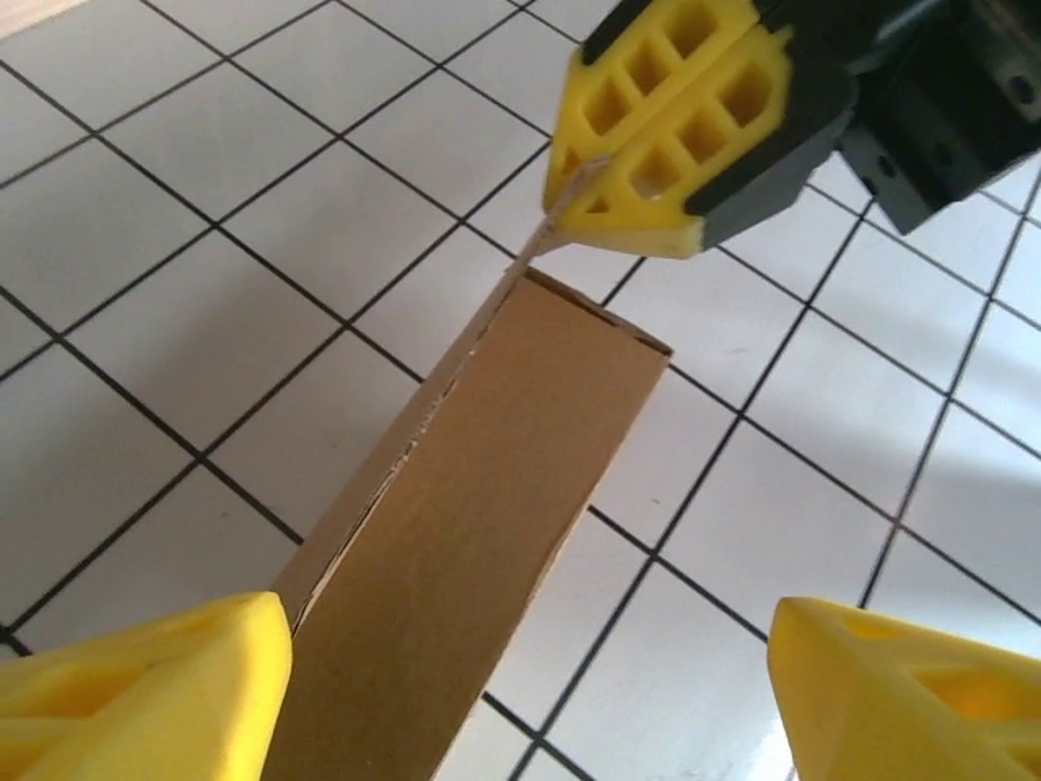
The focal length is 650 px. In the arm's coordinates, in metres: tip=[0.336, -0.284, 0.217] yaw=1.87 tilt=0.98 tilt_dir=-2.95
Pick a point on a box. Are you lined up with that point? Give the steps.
Box: at (407, 593)
Where the gripper would land, going straight down: (483, 669)
Gap right in the picture ~ -0.018 m
Gap up in the picture ~ 0.016 m
Picture right, in the arm's axes = (cos(yaw), sin(yaw)) = (cos(1.87), sin(1.87)) = (-0.295, 0.956)
Picture up, in the arm's axes = (-sin(yaw), cos(yaw)) = (-0.956, -0.295)
Move = gap right * picture right + gap up * picture up = -0.018 * (-0.295, 0.956) + 0.016 * (-0.956, -0.295) = (-0.010, -0.022) m
Target = tip + move = (0.336, -0.284) + (-0.010, -0.022) = (0.326, -0.306) m
Distance to move = sqrt((-0.010)**2 + (-0.022)**2) = 0.024 m
Lined up (within 0.02 m)? 0.024 >= 0.02, so no
